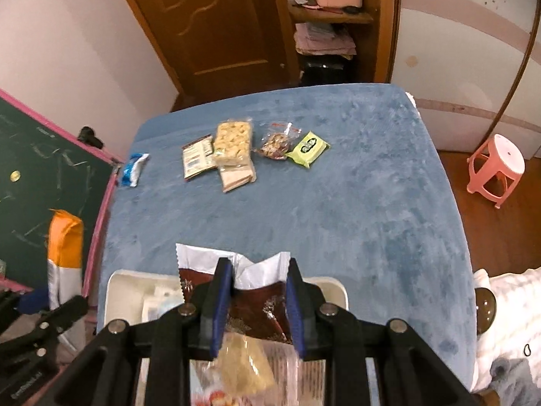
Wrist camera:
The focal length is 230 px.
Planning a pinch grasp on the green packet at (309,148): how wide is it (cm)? 4 centimetres
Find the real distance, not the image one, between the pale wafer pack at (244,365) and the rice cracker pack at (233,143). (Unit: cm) 33 centimetres
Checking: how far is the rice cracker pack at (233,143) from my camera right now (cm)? 39 centimetres
